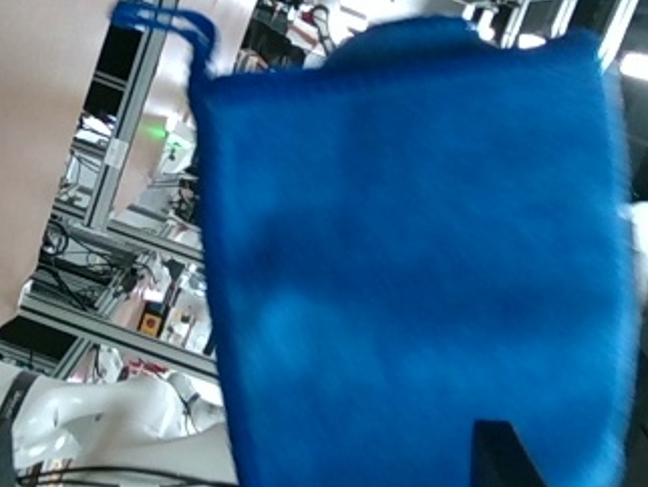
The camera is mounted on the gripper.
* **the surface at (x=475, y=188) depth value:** 8 inches
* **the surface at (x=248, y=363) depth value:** 8 inches
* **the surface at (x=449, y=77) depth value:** 8 inches
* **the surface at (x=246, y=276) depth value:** 8 inches
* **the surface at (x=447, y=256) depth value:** 8 inches
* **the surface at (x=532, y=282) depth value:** 8 inches
